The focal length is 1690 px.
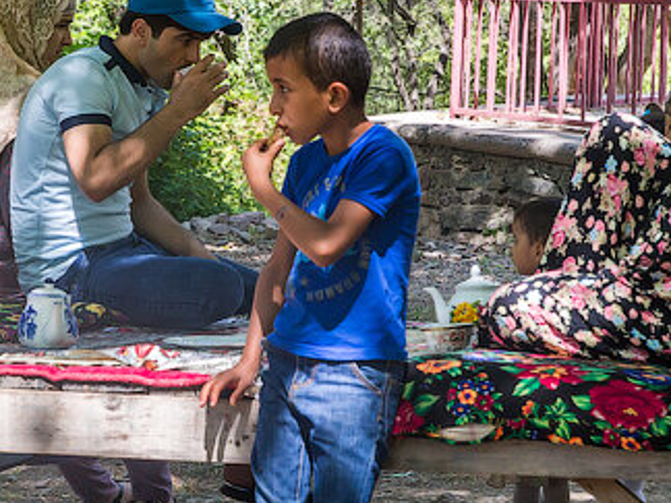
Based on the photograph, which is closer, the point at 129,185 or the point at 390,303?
the point at 390,303

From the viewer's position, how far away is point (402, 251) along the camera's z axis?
3.37 m

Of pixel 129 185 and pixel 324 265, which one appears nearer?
pixel 324 265

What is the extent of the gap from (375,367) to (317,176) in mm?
403

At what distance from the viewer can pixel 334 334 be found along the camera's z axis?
333cm

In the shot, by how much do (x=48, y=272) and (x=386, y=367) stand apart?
1472 mm

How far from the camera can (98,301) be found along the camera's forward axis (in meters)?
4.56

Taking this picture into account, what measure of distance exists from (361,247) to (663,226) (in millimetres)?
819

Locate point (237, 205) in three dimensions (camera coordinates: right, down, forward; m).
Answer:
(-0.80, -0.37, 13.71)

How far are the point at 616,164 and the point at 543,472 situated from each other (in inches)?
32.7

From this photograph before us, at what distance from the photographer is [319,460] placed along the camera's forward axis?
335cm

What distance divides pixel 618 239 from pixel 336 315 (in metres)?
0.93

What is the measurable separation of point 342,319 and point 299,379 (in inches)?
6.0

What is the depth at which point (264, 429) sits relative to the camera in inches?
134

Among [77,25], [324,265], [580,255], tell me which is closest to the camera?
[324,265]

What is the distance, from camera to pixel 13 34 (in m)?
5.21

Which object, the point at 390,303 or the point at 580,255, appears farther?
the point at 580,255

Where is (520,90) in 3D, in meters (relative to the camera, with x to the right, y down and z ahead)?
(1.43, -1.25, 13.14)

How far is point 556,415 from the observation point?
3480 millimetres

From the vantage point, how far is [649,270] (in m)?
3.75

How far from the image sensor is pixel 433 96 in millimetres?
22957

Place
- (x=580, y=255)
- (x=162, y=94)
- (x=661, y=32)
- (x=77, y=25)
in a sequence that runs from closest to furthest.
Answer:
(x=580, y=255) → (x=162, y=94) → (x=661, y=32) → (x=77, y=25)

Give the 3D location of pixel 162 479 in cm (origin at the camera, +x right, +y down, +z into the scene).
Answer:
(-50, 66, 488)
